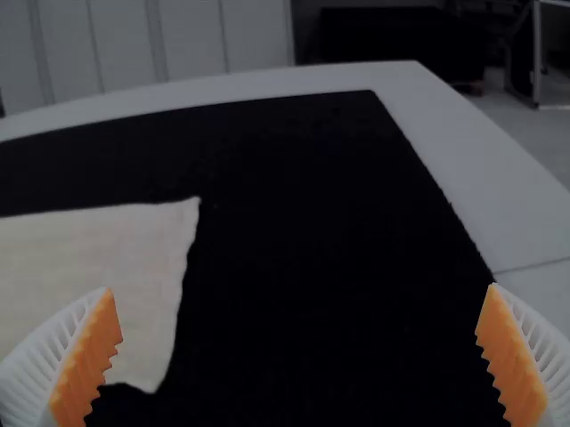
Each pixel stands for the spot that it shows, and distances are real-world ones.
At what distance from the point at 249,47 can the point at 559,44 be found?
2.129 meters

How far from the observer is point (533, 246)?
439 millimetres

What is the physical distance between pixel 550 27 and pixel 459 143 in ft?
8.866

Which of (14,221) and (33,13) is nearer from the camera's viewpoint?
(14,221)

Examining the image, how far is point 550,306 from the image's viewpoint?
0.364 m

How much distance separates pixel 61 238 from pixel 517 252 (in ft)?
1.597

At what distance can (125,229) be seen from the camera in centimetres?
50.7

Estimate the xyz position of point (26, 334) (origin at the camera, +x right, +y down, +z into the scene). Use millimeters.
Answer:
(-239, 101, 371)

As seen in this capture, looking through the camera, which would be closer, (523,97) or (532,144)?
(532,144)

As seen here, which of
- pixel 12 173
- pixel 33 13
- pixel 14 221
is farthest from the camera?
pixel 33 13

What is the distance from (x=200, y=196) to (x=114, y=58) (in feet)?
9.868

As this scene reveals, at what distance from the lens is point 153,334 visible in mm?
371

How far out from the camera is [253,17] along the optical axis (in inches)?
115.82

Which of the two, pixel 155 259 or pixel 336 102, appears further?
pixel 336 102

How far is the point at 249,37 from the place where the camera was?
9.898 ft

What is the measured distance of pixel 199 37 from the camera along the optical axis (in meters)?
3.022

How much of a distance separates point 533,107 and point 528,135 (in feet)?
1.757

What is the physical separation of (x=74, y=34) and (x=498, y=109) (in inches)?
116.92

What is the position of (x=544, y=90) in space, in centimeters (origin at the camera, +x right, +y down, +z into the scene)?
(190.6, -99.9, 311.4)

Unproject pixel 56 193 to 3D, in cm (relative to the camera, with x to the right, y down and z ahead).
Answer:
(-32.1, -4.0, 60.1)

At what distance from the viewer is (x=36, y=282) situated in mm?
435

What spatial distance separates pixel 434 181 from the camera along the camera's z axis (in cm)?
54.7

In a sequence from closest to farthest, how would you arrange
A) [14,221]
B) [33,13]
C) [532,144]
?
[14,221]
[532,144]
[33,13]
